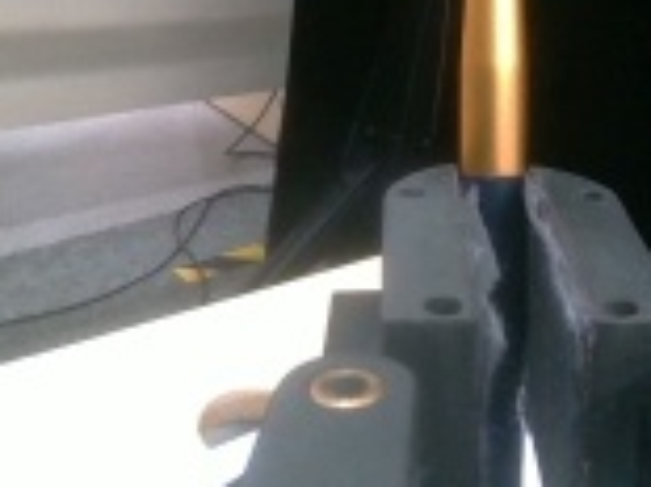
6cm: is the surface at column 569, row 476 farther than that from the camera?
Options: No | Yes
Yes
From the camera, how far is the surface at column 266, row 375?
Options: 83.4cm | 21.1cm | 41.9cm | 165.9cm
41.9cm
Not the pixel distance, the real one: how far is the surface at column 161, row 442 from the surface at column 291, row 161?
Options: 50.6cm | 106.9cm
106.9cm
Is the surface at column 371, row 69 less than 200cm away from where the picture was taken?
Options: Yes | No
Yes
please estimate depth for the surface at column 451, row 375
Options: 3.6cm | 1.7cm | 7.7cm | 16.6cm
7.7cm
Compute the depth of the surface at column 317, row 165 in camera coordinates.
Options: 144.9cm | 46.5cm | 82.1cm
144.9cm
